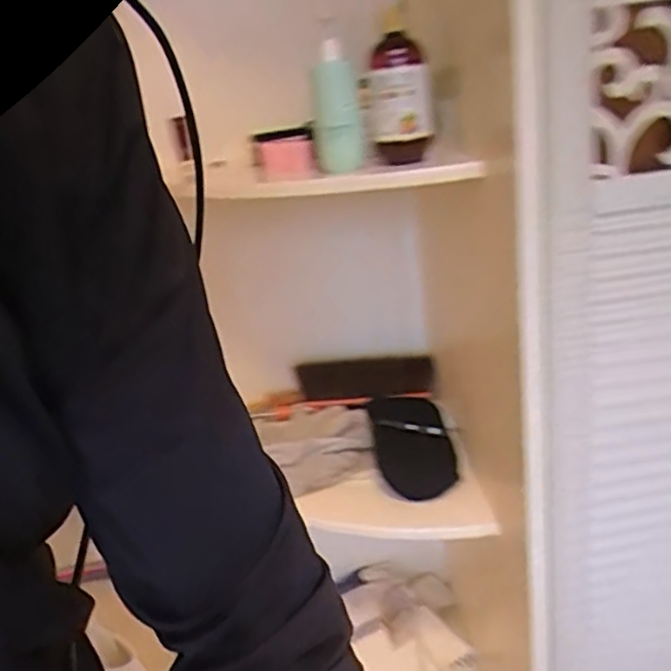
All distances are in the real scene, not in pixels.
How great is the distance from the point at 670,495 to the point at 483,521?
246 mm

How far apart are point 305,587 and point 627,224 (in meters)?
0.560

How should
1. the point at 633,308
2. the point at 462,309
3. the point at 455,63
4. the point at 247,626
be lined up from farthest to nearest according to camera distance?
the point at 462,309 → the point at 455,63 → the point at 633,308 → the point at 247,626

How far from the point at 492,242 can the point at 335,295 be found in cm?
31.1

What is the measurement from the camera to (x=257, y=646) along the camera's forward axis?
27.2 cm

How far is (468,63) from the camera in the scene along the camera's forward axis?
35.71 inches

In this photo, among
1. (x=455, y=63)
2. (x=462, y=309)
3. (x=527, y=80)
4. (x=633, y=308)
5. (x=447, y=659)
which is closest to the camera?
(x=527, y=80)

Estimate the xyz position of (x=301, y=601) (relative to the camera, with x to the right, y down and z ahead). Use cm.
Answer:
(-1.4, 11.0, 27.8)

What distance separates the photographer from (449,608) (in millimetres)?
1480

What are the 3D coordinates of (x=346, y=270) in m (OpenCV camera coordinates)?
(0.020, -0.118, 1.227)

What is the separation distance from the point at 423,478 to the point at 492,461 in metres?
0.340

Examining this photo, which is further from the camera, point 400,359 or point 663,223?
point 400,359

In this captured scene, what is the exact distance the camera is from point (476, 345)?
1379 mm

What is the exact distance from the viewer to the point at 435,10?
1.019 meters

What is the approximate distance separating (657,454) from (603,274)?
24.2cm

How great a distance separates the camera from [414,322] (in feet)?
4.240

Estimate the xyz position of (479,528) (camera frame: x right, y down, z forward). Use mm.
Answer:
(203, 271, 949)

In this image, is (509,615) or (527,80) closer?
(527,80)

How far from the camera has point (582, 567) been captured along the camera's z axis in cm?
86.8

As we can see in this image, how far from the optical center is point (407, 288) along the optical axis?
128.3 cm

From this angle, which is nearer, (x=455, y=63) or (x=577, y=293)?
(x=577, y=293)

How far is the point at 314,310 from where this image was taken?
4.068 feet

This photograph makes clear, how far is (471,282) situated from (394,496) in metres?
0.510
